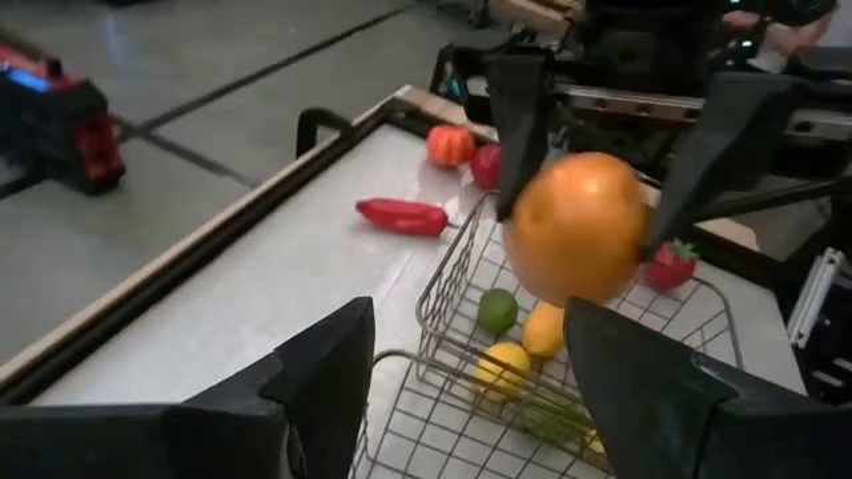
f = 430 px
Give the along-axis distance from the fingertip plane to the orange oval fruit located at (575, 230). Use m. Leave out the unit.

0.050

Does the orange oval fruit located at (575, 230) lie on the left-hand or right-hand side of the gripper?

right

